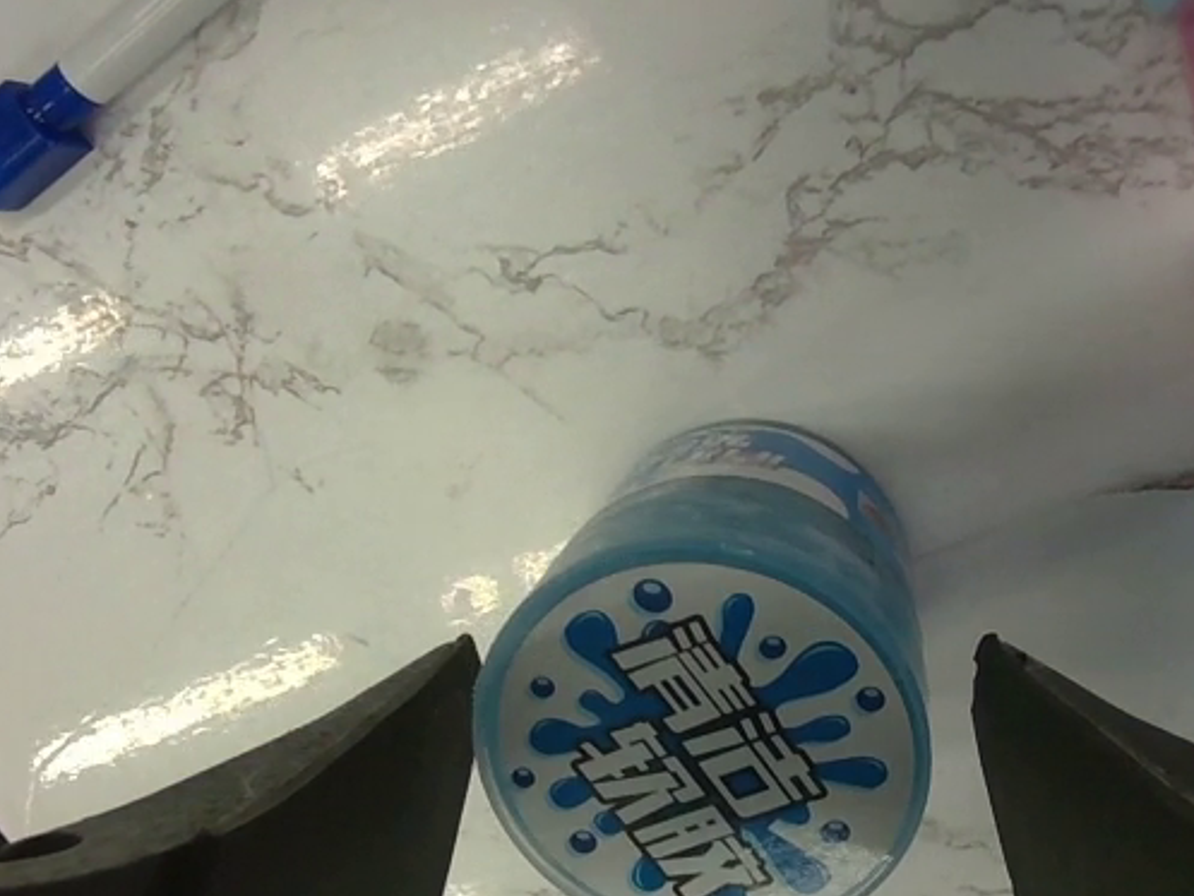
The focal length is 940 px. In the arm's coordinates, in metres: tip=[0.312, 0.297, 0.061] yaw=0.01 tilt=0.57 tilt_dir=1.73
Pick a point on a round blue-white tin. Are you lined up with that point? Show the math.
Round blue-white tin: at (700, 709)
Going straight down, the gripper lands at: (723, 668)
Offset right in the image ≈ -0.001 m
Offset up in the image ≈ 0.005 m, ignoring height (the point only appears below the landing spot because of the viewpoint)
Image right, in the arm's axes = (cos(yaw), sin(yaw)) = (cos(0.01), sin(0.01)) = (1.000, 0.010)
Image up, in the arm's axes = (-sin(yaw), cos(yaw)) = (-0.010, 1.000)
Move = offset right × image right + offset up × image up = -0.001 × (1.000, 0.010) + 0.005 × (-0.010, 1.000) = (-0.001, 0.005) m
Goal = tip + move = (0.312, 0.297) + (-0.001, 0.005) = (0.311, 0.302) m
Length of the move = √((-0.001)² + 0.005²) = 0.005 m
Lined up (within 0.02 m)? 0.005 < 0.02, so yes
